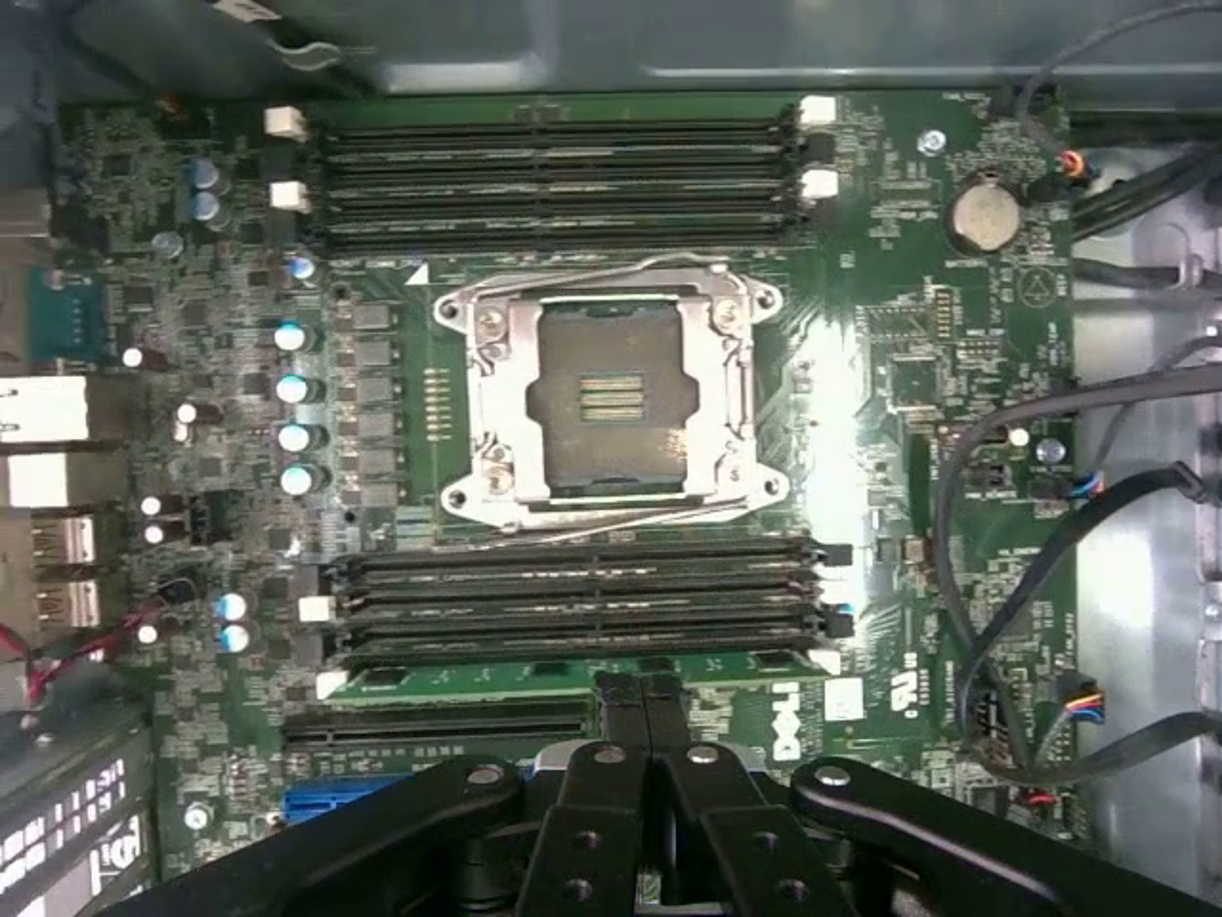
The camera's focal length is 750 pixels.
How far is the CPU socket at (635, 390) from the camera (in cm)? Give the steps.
Physical size ≈ 8.4 cm
Opposite edges: (467, 398), (754, 385)
Apparent size = √((754 − 467)² + (398 − 385)²) = 287 px
Distance from the camera = focal length × physical size ÷ apparent size = 750 × 8.4 ÷ 287 = 22.0 cm
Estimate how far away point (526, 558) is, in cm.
22.4
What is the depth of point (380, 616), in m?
0.223
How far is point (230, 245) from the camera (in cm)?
22.0
